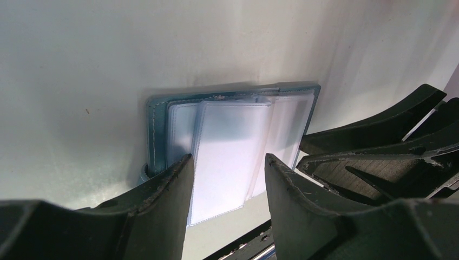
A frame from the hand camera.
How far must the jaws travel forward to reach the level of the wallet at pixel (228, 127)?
0.017 m

